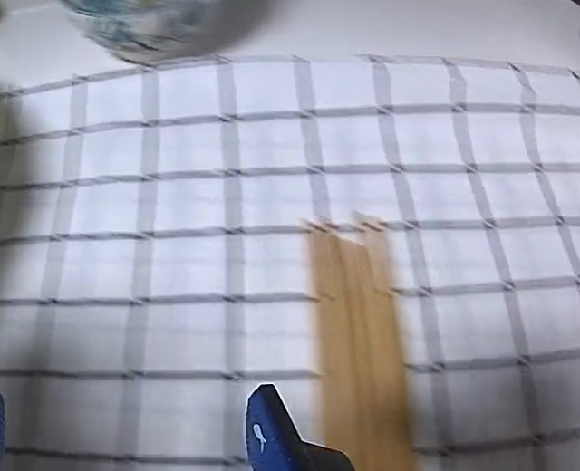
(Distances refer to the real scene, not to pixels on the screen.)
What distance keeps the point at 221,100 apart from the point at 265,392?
0.241 meters

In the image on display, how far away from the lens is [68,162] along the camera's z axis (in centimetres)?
31.0

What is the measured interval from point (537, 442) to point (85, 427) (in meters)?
0.209

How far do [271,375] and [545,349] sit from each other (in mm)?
139

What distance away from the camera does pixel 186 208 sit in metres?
0.295

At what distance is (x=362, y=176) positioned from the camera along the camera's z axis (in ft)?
1.019

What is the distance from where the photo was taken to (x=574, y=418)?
0.235 m

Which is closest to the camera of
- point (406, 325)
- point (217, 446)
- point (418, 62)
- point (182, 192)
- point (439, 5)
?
point (217, 446)

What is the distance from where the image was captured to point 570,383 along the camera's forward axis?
0.245m

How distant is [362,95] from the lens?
326 mm

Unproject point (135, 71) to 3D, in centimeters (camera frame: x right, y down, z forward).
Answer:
(-9.2, -10.4, 32.9)

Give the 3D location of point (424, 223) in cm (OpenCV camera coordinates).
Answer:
(7.3, -0.7, 29.5)

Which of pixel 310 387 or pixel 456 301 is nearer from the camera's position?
pixel 310 387

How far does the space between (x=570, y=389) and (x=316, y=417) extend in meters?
0.130

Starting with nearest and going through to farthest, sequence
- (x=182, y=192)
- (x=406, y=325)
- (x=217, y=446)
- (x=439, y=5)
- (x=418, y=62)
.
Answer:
(x=217, y=446) < (x=406, y=325) < (x=182, y=192) < (x=418, y=62) < (x=439, y=5)

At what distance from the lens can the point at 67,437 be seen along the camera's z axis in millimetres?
221

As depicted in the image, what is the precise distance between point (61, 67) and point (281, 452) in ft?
1.180

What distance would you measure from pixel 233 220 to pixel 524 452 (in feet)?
0.612

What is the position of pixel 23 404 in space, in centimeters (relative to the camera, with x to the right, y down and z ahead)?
(-12.1, 7.9, 22.7)

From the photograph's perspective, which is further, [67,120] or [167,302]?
[67,120]

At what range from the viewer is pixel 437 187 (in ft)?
1.013

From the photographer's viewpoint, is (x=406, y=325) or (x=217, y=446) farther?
(x=406, y=325)

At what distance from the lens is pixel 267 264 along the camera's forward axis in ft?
0.907
